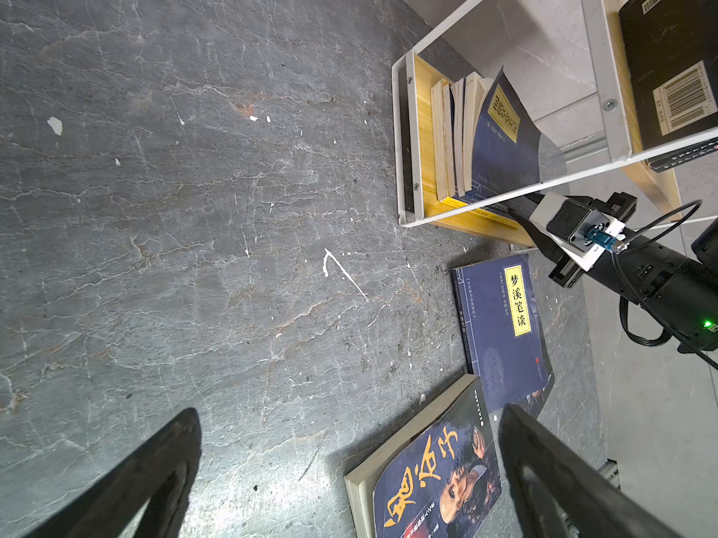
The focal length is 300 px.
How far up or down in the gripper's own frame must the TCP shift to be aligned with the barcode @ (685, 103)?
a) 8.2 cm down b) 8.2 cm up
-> b)
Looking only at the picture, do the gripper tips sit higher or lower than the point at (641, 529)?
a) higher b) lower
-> a)
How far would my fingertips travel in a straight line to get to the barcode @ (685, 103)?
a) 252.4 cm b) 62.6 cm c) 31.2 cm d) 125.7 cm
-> c)
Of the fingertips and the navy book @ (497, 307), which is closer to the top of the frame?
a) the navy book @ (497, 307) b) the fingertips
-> a)
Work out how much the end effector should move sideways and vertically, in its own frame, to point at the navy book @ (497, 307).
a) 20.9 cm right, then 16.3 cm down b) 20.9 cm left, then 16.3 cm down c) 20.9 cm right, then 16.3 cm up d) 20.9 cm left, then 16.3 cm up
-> a)
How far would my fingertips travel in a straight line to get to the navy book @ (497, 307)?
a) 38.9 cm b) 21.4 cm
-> a)
